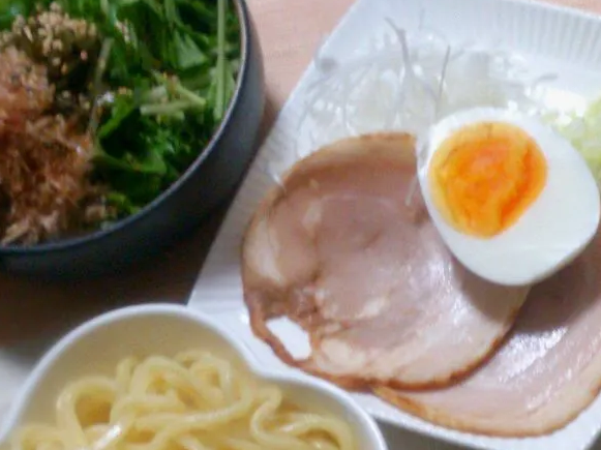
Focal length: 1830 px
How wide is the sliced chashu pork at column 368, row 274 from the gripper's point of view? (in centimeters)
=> Approximately 8.2 centimeters.
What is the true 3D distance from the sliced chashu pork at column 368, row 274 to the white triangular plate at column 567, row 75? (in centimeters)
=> Approximately 9.0 centimeters.
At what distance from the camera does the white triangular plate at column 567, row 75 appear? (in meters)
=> Approximately 0.579 meters.
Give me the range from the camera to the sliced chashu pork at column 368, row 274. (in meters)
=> Approximately 0.570 meters.
